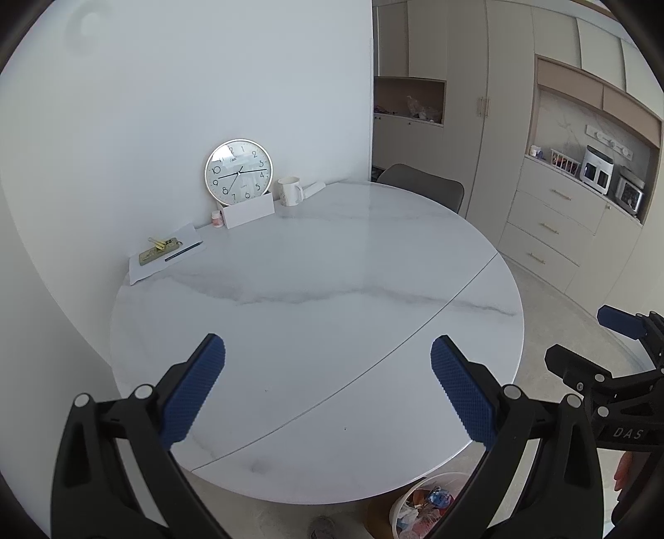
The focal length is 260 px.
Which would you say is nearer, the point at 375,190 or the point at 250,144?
the point at 250,144

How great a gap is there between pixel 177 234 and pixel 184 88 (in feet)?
1.749

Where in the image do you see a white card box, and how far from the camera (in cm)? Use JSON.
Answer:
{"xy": [249, 211], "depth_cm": 87.5}

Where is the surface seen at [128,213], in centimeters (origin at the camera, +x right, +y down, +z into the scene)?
(-69.2, -19.7, 67.6)

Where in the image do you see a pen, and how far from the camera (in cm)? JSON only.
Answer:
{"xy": [183, 251], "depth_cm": 76.5}

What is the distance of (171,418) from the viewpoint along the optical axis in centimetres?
6.3

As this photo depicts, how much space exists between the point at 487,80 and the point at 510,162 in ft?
2.315

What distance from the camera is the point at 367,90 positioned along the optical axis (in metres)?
1.027

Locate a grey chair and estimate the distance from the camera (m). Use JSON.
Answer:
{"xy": [423, 191], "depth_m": 1.071}

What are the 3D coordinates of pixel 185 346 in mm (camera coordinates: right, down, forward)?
(-311, 166, 483)

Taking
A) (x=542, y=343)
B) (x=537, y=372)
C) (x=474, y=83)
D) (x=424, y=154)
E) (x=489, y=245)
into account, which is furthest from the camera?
(x=424, y=154)

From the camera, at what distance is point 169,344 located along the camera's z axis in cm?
48.2

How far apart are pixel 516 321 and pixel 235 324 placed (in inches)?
26.65

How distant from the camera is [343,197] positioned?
3.409 feet

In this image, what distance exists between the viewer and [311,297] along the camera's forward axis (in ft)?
1.958

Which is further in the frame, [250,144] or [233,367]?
[250,144]

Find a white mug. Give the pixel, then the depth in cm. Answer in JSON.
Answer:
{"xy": [289, 191], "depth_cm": 94.2}

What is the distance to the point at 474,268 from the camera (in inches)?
26.39

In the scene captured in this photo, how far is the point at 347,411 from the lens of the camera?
386 mm

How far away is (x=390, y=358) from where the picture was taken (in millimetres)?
464

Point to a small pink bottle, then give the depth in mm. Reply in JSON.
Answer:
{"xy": [217, 218], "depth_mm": 855}

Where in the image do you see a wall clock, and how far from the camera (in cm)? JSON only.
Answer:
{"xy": [238, 172], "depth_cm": 84.7}

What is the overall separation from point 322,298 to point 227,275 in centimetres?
27.7
